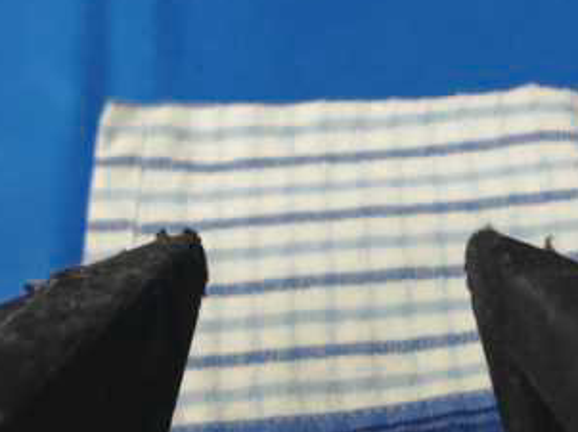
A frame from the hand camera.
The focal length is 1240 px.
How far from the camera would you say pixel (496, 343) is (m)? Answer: Looks like 0.147 m.
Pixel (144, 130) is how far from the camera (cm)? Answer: Maybe 45.4 cm.
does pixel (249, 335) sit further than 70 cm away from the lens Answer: No.
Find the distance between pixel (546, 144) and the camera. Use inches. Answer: It's about 17.2 in away.
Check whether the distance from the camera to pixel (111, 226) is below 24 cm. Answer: No.
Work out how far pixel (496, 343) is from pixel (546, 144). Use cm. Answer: Around 30.0 cm.
